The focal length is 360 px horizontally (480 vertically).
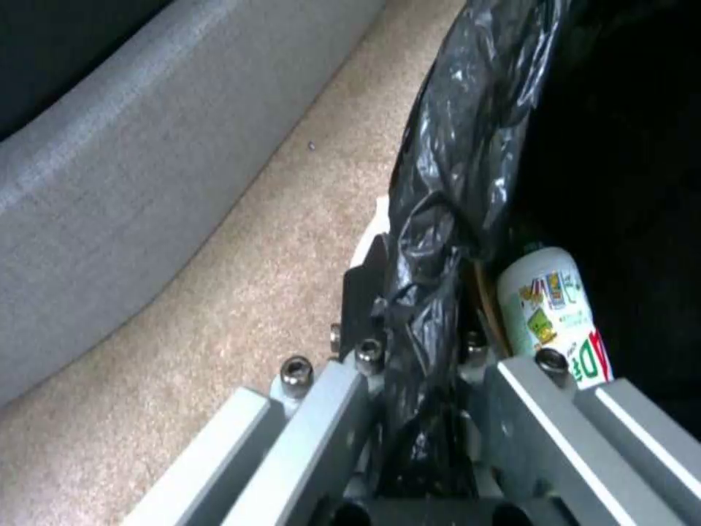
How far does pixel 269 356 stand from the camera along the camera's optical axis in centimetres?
37.7

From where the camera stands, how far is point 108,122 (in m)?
0.326

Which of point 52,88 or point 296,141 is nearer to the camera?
point 52,88

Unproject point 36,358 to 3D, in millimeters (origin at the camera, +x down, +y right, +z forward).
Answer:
(79, -359, 401)

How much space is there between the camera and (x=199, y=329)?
408 millimetres

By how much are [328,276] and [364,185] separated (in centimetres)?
9.5

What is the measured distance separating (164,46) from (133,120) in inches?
2.43

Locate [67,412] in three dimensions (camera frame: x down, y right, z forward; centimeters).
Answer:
(12.6, -32.5, 40.4)

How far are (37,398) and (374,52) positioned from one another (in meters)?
0.547

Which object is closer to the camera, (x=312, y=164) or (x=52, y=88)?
(x=52, y=88)

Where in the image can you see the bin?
[467, 124]

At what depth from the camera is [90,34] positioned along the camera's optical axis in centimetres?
30.8

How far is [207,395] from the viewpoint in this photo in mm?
384

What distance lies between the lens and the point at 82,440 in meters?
0.387

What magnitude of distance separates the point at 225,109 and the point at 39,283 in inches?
9.18

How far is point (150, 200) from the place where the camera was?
386 millimetres

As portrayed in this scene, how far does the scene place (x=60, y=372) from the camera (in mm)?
425

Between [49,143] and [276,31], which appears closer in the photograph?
[49,143]
